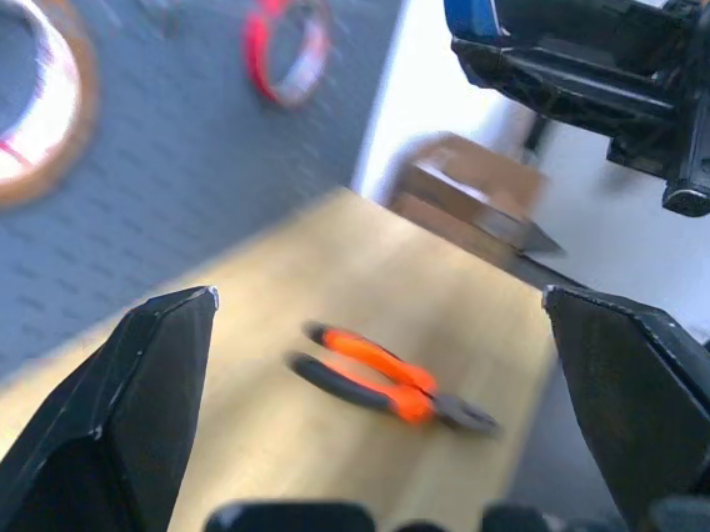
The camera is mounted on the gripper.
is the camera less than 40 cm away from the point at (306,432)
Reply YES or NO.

YES

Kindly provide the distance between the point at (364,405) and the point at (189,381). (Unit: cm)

27.5 cm

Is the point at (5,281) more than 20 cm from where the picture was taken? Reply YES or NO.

YES

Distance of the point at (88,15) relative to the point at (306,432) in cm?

26.7 cm

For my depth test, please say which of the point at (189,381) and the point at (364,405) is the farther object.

the point at (364,405)

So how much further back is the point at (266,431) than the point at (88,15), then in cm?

8.7 cm

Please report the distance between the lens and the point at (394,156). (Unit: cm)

77.3 cm

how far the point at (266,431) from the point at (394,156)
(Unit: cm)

54.6 cm

